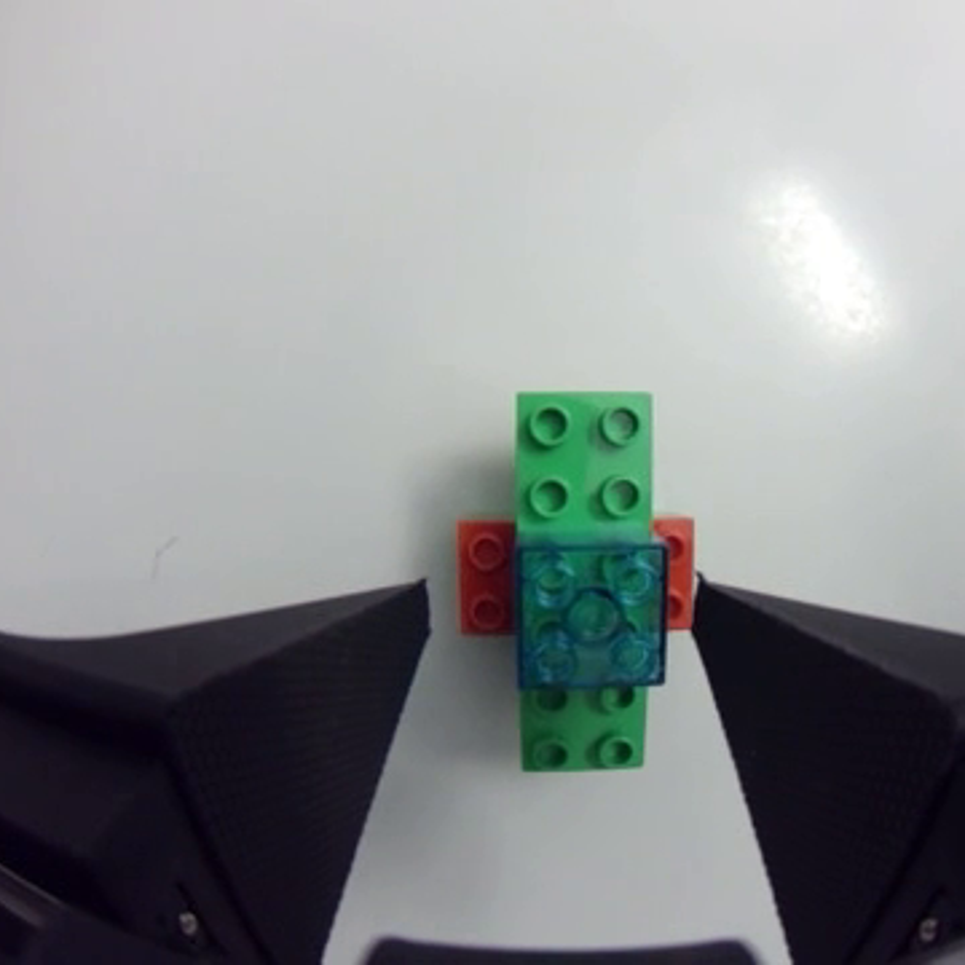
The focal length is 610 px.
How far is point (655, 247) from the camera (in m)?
0.193
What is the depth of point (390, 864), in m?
0.178
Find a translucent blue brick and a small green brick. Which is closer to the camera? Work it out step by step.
Translucent blue brick: at (593, 588), depth ≈ 11.1 cm
Small green brick: at (580, 725), depth ≈ 13.5 cm
Comparison: 11.1 < 13.5
Closer to the camera: translucent blue brick
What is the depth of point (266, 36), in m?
0.190
